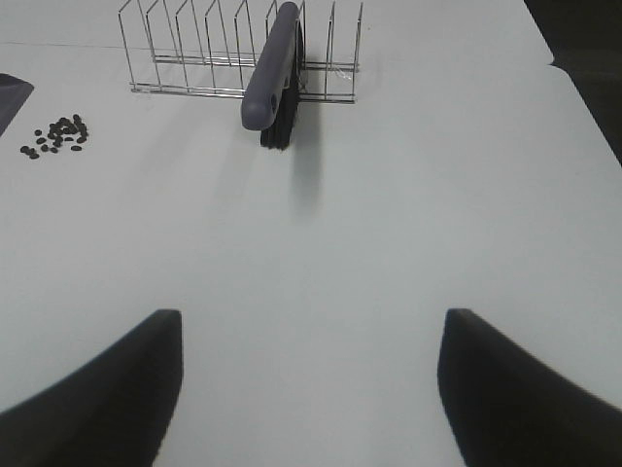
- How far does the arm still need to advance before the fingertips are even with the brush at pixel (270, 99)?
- about 32.1 centimeters
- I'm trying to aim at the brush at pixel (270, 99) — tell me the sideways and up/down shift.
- left by 2.8 centimeters and up by 1.7 centimeters
